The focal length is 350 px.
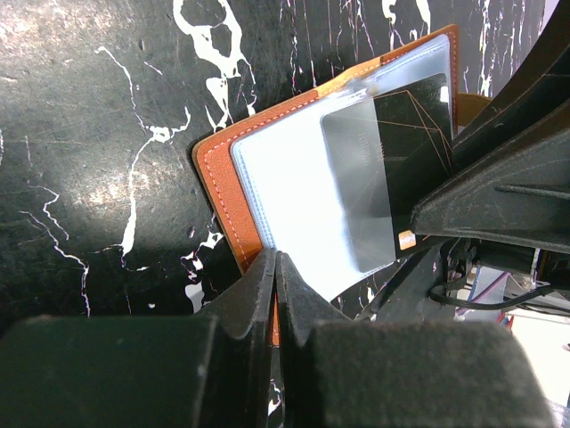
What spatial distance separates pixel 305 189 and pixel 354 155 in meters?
0.03

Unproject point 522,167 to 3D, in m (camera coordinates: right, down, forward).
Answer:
(0.096, -0.020, 0.136)

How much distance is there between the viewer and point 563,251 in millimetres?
145

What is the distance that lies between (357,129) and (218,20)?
6.6 cm

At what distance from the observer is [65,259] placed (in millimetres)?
96

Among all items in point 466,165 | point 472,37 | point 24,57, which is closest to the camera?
point 24,57

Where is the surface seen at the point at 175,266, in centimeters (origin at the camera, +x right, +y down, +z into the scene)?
(-3.6, 1.7, 12.2)

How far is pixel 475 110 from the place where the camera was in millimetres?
191

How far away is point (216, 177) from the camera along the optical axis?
0.12 meters

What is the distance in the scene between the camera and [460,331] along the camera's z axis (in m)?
0.03

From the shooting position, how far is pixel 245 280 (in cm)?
10.5

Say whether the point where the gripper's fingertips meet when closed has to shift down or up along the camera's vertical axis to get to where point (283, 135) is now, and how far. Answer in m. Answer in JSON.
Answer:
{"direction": "up", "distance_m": 0.049}

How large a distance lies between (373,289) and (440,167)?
0.363ft

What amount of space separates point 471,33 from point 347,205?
0.24 metres

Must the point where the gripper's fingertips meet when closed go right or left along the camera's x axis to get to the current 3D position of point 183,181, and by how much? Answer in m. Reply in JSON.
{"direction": "left", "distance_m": 0.030}

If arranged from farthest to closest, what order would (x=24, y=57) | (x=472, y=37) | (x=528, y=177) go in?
1. (x=472, y=37)
2. (x=528, y=177)
3. (x=24, y=57)

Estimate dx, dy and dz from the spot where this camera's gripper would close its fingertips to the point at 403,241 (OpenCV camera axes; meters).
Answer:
(0.063, -0.006, 0.019)

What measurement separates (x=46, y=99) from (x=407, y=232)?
5.85 inches

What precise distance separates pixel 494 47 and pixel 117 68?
1.250 ft

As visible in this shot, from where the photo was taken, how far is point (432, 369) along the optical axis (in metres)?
0.03

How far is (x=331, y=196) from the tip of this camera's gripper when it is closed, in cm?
3.7

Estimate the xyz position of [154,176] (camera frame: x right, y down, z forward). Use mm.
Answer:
(-40, -13, 111)

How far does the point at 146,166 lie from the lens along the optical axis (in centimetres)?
10.8

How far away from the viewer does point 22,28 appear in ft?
0.27

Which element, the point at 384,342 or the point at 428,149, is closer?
the point at 384,342

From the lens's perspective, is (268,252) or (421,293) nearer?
(268,252)

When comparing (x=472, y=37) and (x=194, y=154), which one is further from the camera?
(x=472, y=37)
